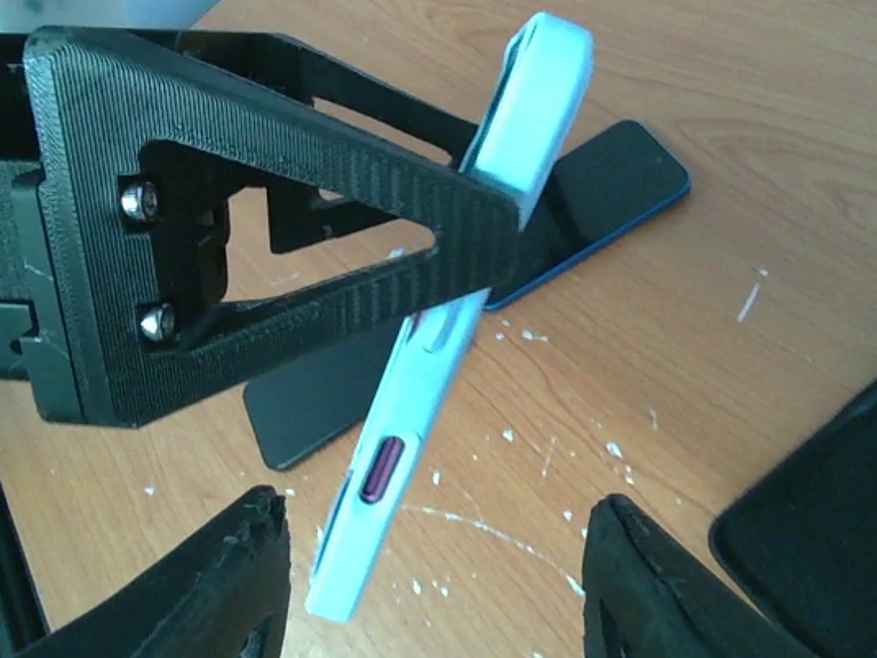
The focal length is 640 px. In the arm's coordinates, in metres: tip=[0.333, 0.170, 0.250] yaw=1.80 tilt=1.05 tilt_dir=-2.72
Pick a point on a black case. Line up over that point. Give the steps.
Black case: at (841, 540)
Where the gripper would land: (613, 621)
Error right in the picture ~ 0.100 m
Error up in the picture ~ 0.027 m
Picture right, in the arm's axes = (cos(yaw), sin(yaw)) = (cos(1.80), sin(1.80)) = (-0.227, 0.974)
Picture up, in the arm's axes = (-sin(yaw), cos(yaw)) = (-0.974, -0.227)
Move = error right * picture right + error up * picture up = 0.100 * (-0.227, 0.974) + 0.027 * (-0.974, -0.227) = (-0.049, 0.091) m
New position = tip + move = (0.333, 0.170) + (-0.049, 0.091) = (0.284, 0.261) m
Length of the move = sqrt((-0.049)**2 + 0.091**2) = 0.103 m
Lined up already (within 0.02 m)? 0.103 >= 0.02, so no
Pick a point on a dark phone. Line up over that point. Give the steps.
Dark phone: at (619, 177)
Where the gripper would land: (613, 621)
Error right in the picture ~ 0.038 m
Error up in the picture ~ 0.239 m
Picture right, in the arm's axes = (cos(yaw), sin(yaw)) = (cos(1.80), sin(1.80)) = (-0.227, 0.974)
Picture up, in the arm's axes = (-sin(yaw), cos(yaw)) = (-0.974, -0.227)
Move = error right * picture right + error up * picture up = 0.038 * (-0.227, 0.974) + 0.239 * (-0.974, -0.227) = (-0.241, -0.017) m
New position = tip + move = (0.333, 0.170) + (-0.241, -0.017) = (0.092, 0.153) m
Length of the move = sqrt((-0.241)**2 + (-0.017)**2) = 0.242 m
Lined up already (within 0.02 m)? 0.242 >= 0.02, so no
